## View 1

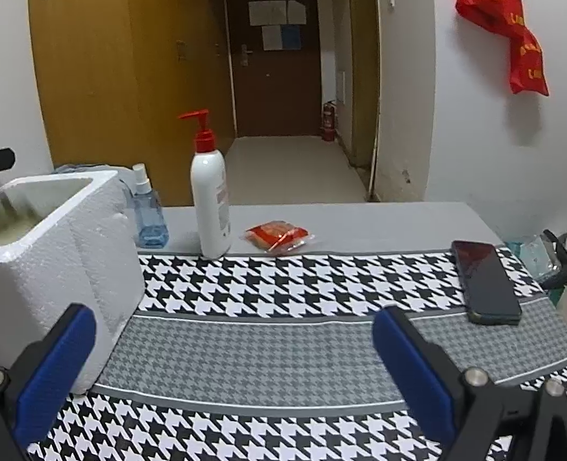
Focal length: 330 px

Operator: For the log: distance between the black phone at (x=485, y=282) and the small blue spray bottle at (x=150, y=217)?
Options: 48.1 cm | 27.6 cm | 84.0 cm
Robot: 48.1 cm
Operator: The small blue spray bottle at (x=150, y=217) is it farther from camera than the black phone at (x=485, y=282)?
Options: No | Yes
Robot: Yes
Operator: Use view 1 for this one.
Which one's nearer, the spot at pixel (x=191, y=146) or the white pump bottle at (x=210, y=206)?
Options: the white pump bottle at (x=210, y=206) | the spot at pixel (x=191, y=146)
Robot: the white pump bottle at (x=210, y=206)
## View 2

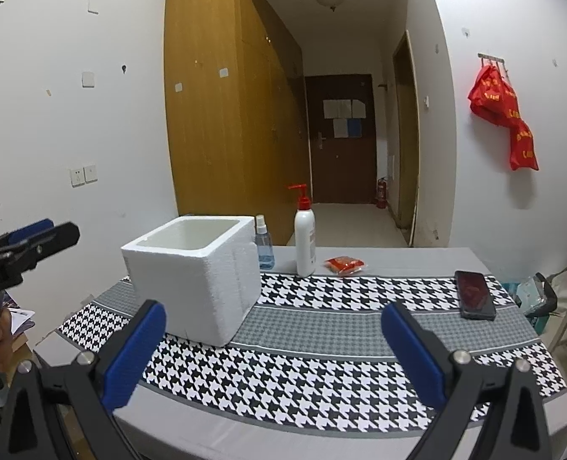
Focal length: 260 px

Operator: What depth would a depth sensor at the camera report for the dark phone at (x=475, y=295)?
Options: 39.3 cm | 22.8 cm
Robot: 39.3 cm
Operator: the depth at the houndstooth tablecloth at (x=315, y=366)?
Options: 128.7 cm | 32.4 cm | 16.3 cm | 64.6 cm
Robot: 32.4 cm
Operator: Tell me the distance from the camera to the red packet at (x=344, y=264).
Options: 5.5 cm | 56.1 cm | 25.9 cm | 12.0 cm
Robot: 56.1 cm
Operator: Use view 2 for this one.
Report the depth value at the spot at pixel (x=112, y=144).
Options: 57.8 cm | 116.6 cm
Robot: 116.6 cm
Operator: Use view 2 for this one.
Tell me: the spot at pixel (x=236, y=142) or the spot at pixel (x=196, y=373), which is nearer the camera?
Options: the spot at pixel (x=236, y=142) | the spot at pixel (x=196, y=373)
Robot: the spot at pixel (x=196, y=373)
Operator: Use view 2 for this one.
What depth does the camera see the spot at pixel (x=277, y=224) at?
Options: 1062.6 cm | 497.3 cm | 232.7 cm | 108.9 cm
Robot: 232.7 cm
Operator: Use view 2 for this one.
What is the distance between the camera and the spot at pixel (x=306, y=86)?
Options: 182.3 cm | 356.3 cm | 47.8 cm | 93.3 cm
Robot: 356.3 cm
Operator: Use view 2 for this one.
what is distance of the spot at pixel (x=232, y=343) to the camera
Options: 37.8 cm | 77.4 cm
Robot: 37.8 cm
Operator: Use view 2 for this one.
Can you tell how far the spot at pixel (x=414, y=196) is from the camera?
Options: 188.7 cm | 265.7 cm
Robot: 265.7 cm
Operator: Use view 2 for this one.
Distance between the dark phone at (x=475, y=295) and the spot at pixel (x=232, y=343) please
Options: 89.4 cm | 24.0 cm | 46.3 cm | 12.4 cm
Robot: 46.3 cm
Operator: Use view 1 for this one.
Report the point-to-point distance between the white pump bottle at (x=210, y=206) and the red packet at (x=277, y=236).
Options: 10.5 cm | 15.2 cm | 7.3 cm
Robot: 10.5 cm
